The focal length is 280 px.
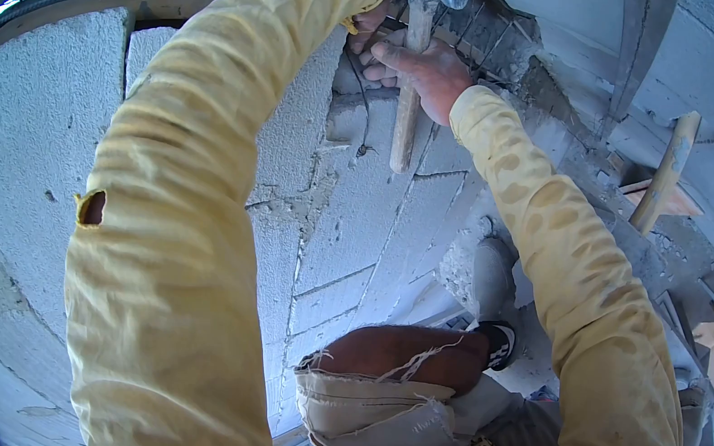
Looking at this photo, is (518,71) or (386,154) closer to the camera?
(386,154)

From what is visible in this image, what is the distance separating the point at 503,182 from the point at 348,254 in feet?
1.033

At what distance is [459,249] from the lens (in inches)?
23.05

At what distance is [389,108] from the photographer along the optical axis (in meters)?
0.327

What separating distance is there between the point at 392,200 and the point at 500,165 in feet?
0.836

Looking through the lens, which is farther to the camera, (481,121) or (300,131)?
(300,131)

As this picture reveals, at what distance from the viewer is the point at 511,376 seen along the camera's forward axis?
523 millimetres

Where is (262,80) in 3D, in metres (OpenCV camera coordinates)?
(-0.055, -0.082, 0.139)

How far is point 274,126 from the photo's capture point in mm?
247

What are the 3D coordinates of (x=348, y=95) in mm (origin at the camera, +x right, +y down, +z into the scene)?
(-10, -154, 314)

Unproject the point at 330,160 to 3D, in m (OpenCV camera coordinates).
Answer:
(-0.032, -0.074, 0.323)

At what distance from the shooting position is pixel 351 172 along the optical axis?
0.360 m

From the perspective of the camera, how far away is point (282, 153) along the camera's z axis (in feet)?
0.900

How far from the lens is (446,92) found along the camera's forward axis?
23.8cm

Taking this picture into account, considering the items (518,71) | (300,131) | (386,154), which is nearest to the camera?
(300,131)

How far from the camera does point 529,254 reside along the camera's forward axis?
0.688ft

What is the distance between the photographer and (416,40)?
0.237m

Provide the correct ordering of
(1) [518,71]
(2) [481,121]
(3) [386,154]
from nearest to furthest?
(2) [481,121] < (3) [386,154] < (1) [518,71]

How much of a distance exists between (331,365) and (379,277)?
1.415 ft

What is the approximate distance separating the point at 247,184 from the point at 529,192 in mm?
216

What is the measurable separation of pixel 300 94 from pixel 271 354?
0.537m

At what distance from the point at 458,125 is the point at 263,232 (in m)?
0.252
